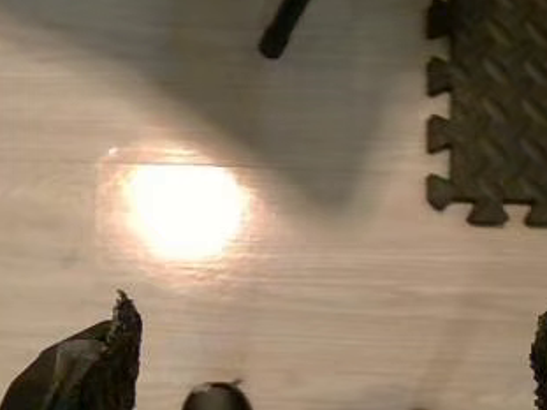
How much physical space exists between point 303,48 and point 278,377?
0.980ft

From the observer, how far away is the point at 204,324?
637 mm

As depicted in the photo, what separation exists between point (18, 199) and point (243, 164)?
0.669ft

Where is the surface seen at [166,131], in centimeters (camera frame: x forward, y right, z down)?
(65.3, -9.7, -6.6)

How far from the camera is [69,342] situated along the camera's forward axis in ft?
0.30

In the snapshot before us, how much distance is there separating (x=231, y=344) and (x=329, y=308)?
0.09 metres

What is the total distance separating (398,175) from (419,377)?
185 millimetres

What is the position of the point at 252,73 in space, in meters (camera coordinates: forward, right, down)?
(0.659, -0.019, -0.119)

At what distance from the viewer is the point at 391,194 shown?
2.146 feet

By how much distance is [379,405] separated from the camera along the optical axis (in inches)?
24.94

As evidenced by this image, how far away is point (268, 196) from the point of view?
64.6 cm

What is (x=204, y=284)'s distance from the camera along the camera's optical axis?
63.9cm

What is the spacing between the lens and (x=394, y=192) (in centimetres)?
65.5

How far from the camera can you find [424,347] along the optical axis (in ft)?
2.11

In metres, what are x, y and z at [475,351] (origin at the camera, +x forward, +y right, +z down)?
(0.642, 0.184, 0.133)

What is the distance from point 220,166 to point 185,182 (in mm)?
35

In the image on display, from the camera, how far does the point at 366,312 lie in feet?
2.11

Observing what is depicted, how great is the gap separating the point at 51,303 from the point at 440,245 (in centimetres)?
35.4
